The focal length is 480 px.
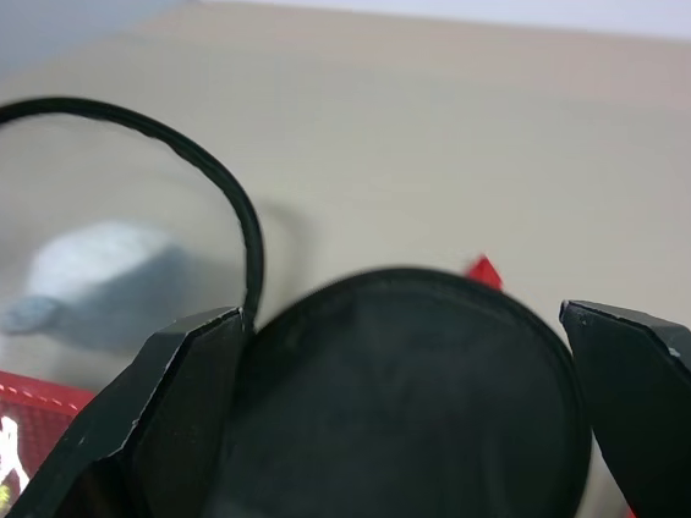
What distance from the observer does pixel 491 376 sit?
21.0 centimetres

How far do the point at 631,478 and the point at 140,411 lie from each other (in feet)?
0.247

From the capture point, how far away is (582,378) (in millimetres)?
93

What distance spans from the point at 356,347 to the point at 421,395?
0.038 meters

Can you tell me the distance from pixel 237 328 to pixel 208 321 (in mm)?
15

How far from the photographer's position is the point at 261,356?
0.754ft

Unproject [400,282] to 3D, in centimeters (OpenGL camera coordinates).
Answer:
(2.8, -1.2, -24.6)

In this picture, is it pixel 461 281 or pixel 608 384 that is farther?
pixel 461 281

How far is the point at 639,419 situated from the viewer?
75 mm

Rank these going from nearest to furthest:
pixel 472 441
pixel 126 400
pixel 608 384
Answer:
pixel 126 400, pixel 608 384, pixel 472 441

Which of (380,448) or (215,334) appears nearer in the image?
(215,334)

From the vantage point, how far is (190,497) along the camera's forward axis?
0.225 feet

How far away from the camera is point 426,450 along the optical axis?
0.632 ft

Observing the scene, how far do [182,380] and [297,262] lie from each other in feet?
0.665

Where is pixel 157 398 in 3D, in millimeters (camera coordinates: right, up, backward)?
(-25, -19, -64)

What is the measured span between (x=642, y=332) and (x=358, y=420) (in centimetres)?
14.8

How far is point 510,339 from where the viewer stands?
220 millimetres

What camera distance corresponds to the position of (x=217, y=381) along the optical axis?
0.084 m

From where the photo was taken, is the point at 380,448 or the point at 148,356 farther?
the point at 380,448

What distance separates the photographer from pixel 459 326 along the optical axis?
0.747 feet

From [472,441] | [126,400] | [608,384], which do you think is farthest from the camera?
[472,441]

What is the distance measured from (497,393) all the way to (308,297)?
0.101 metres

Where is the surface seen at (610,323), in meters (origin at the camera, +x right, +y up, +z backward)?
(0.047, -0.011, -0.084)
